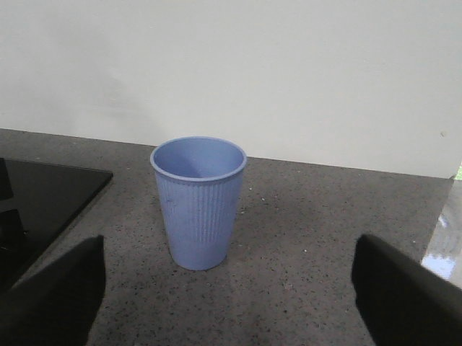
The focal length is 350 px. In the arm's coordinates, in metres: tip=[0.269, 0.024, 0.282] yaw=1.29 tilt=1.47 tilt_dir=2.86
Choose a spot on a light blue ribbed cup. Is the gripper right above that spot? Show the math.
Light blue ribbed cup: at (199, 169)
Spot straight below the gripper: below the image
Gap right in the image: about -0.031 m
Gap up in the image: about 0.220 m
Image right, in the arm's axes = (cos(yaw), sin(yaw)) = (cos(1.29), sin(1.29)) = (0.277, 0.961)
Image up, in the arm's axes = (-sin(yaw), cos(yaw)) = (-0.961, 0.277)
Move = gap right * image right + gap up * image up = -0.031 * (0.277, 0.961) + 0.220 * (-0.961, 0.277) = (-0.220, 0.031) m
New position = tip + move = (0.269, 0.024) + (-0.220, 0.031) = (0.049, 0.055) m
Length of the move = sqrt((-0.220)^2 + 0.031^2) = 0.222 m
Lined up (within 0.02 m)? 0.222 >= 0.02, so no
